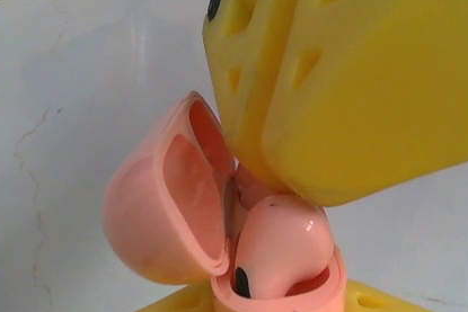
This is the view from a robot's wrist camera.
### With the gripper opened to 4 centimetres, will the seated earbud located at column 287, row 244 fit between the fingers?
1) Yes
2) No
1

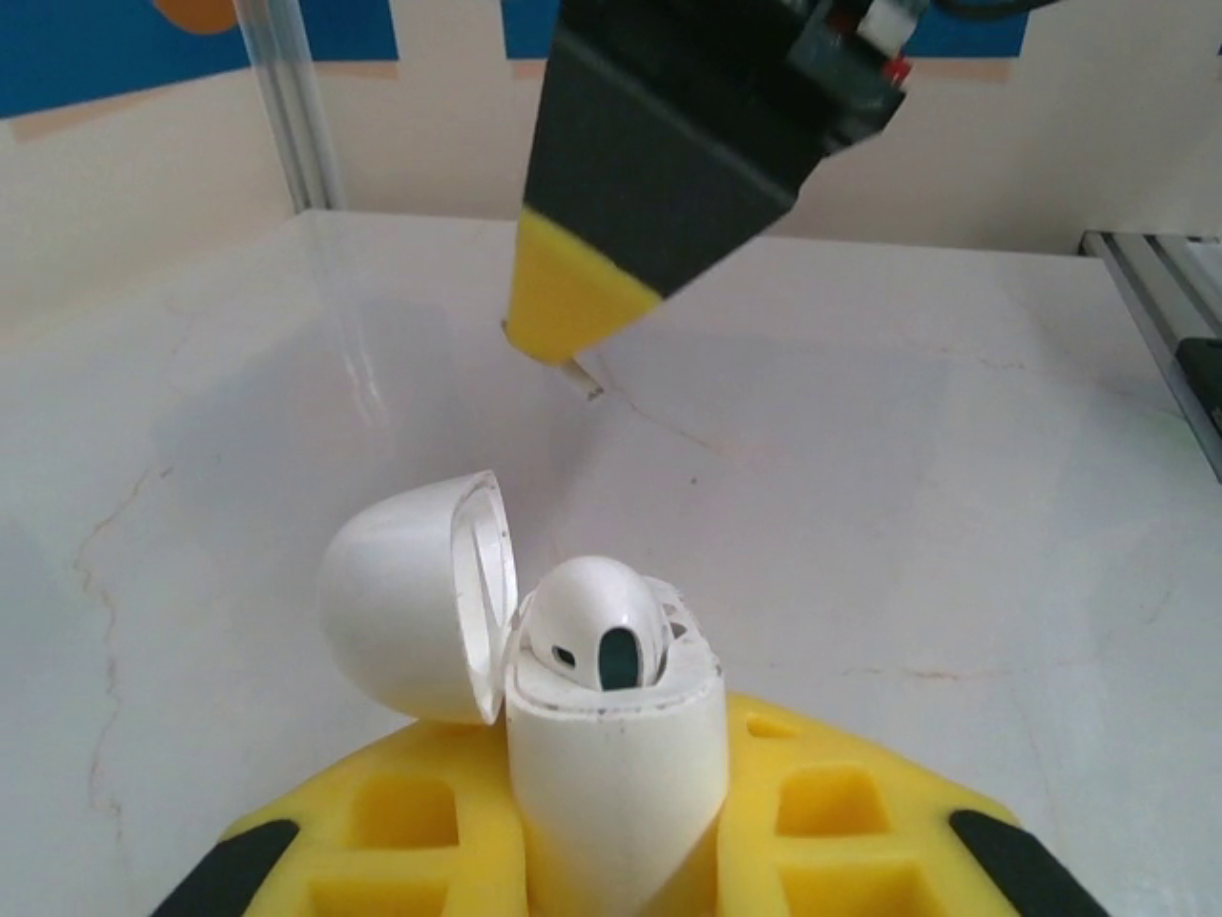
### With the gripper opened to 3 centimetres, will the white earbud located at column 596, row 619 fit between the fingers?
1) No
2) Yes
2

